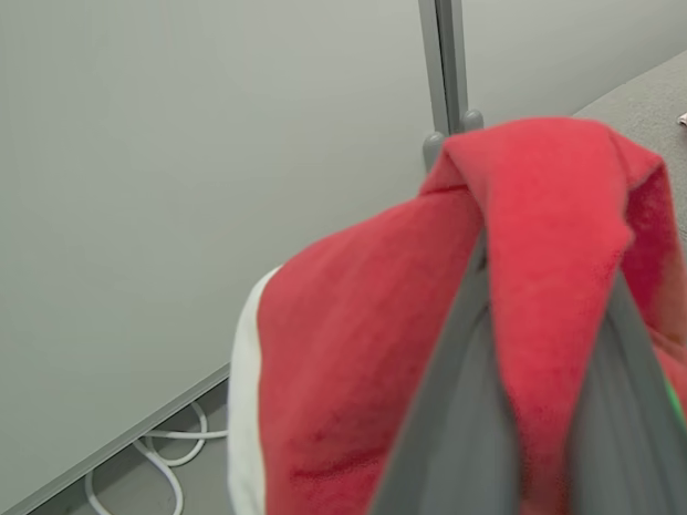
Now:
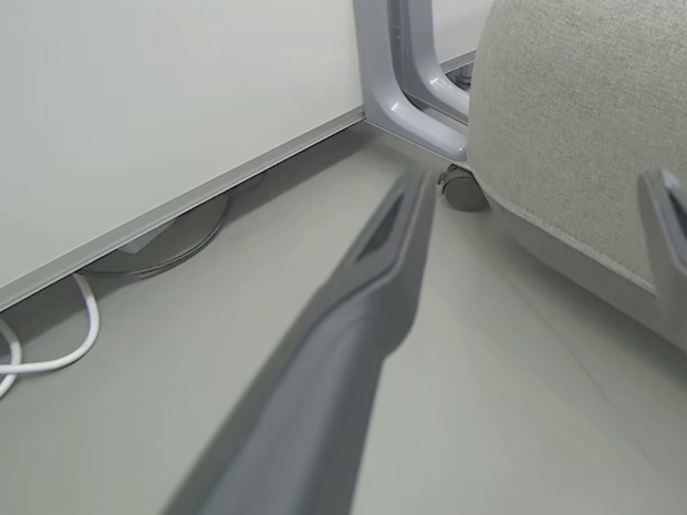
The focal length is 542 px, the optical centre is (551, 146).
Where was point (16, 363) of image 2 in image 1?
[204, 432]
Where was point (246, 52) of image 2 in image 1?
[351, 208]
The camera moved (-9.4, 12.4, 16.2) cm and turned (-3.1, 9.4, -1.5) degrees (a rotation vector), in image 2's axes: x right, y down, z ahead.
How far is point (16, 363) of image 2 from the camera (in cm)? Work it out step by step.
In image 1: (204, 432)
Lens distortion: too large to triangulate
Estimated depth ~ 42.3 cm
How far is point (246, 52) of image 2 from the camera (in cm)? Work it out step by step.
In image 1: (351, 208)
Lens distortion: small
Without the rotation = (351, 208) rotated by (3.1, -9.4, 1.5) degrees = (242, 175)
Shift in y = 175 - 52 = 123 px
Pixels from centre = 175 - 146 = 29 px
Depth = (focal length * move down - pixels from centre * move ahead) / shift = (542 * 12.4 - 29 * 16.2) / 123 = (6720.8 - 469.8) / 123 = 6251 / 123 = 50.8 cm
